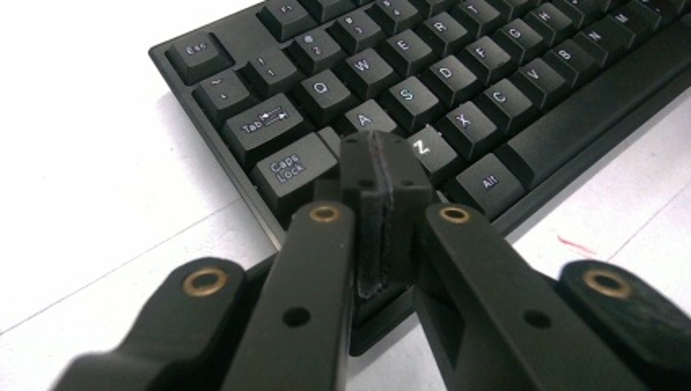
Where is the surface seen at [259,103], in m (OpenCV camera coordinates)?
(-0.029, -0.031, 0.120)

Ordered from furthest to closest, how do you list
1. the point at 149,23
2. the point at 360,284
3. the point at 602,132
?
the point at 149,23, the point at 602,132, the point at 360,284

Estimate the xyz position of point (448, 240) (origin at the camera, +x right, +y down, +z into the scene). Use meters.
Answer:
(0.018, 0.008, 0.063)

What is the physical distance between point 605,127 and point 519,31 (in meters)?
0.049

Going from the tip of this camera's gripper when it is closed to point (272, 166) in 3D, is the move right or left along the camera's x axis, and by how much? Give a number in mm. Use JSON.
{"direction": "left", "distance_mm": 27}

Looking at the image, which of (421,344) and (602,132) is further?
(602,132)

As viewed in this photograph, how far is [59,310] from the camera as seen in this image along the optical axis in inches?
4.06

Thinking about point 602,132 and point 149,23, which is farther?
point 149,23

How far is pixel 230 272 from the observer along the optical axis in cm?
6.0

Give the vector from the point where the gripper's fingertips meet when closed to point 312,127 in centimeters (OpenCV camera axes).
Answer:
(-1.6, -1.8, 0.9)

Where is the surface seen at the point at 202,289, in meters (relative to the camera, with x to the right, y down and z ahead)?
(-0.023, 0.015, 0.057)

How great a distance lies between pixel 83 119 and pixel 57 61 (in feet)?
0.114

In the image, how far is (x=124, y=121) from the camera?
13.3cm

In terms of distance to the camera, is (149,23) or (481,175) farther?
(149,23)

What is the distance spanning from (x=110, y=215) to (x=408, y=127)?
0.341ft

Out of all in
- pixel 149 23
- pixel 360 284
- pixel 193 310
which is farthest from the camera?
pixel 149 23

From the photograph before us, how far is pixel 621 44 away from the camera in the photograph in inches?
5.50

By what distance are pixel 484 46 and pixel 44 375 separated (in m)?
0.175

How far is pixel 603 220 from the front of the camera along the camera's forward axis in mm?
126

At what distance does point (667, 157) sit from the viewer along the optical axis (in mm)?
140

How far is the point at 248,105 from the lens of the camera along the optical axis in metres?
0.119

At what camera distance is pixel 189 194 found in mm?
122

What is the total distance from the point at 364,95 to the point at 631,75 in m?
0.105

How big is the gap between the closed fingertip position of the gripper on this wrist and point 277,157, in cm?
2.6

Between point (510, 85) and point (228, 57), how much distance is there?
0.335 feet

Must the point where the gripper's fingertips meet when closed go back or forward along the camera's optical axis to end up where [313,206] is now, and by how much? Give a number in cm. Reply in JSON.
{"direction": "back", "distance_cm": 3.3}

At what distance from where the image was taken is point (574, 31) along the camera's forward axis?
14.6 centimetres
